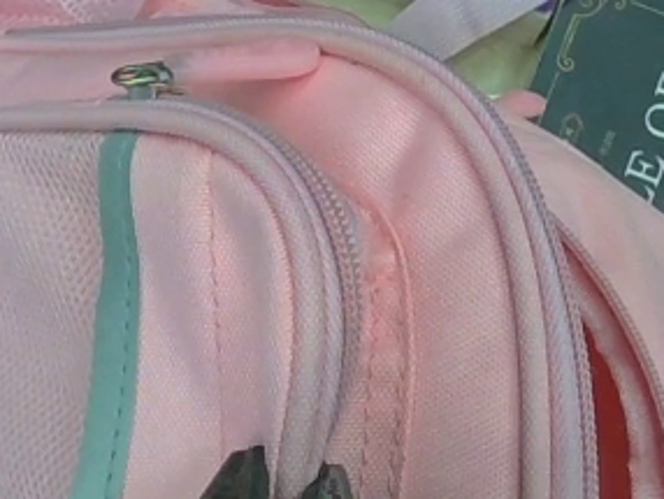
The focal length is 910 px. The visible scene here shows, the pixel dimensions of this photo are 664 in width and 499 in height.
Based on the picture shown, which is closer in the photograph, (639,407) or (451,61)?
(639,407)

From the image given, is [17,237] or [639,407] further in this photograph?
[639,407]

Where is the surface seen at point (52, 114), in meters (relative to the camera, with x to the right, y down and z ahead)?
(-0.049, -0.023, 0.161)

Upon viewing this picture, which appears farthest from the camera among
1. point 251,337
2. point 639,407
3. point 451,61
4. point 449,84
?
point 451,61

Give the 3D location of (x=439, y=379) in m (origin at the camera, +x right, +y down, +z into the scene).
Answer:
(0.018, 0.022, 0.152)

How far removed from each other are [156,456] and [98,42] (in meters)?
0.084

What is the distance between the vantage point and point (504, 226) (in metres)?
0.154

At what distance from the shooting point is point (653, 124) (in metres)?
0.342

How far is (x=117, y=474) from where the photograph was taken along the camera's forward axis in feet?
0.486

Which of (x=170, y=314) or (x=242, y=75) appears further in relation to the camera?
(x=242, y=75)

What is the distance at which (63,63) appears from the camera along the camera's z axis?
184mm

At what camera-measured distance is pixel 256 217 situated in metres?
0.149

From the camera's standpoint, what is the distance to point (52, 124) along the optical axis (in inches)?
6.30

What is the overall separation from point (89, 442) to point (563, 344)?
81 millimetres

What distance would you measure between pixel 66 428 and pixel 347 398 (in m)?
0.048

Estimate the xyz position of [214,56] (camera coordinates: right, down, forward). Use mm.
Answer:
(-23, -37, 178)

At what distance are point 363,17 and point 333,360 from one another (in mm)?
252

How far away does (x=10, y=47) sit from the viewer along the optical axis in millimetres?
187

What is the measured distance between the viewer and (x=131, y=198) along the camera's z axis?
154mm

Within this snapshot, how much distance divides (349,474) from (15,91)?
0.334 ft

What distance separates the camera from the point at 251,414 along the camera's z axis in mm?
143

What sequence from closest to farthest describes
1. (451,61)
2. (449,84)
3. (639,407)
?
(449,84), (639,407), (451,61)
